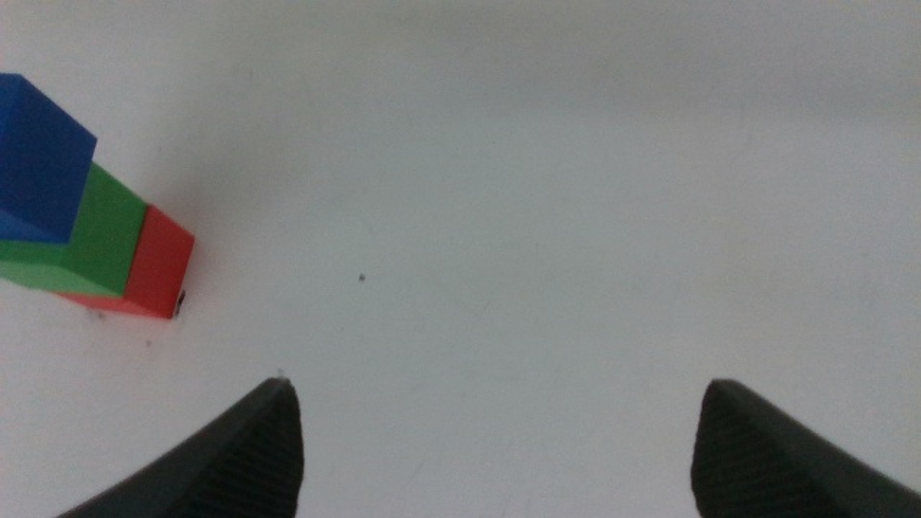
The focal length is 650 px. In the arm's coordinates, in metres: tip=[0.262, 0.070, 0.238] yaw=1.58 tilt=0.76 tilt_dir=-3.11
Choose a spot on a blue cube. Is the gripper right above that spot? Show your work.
Blue cube: at (46, 143)
Going straight down, the gripper lands at: (485, 506)
Offset right in the picture ≈ -0.173 m
Offset up in the picture ≈ 0.129 m
Picture right, in the arm's axes = (cos(yaw), sin(yaw)) = (cos(1.58), sin(1.58)) = (-0.009, 1.000)
Picture up, in the arm's axes = (-sin(yaw), cos(yaw)) = (-1.000, -0.009)
Move = offset right × picture right + offset up × picture up = -0.173 × (-0.009, 1.000) + 0.129 × (-1.000, -0.009) = (-0.127, -0.174) m
Target = tip + move = (0.262, 0.070) + (-0.127, -0.174) = (0.135, -0.104) m
Distance to move = √((-0.127)² + (-0.174)²) = 0.215 m
Lined up (within 0.02 m)? 0.215 ≥ 0.02, so no
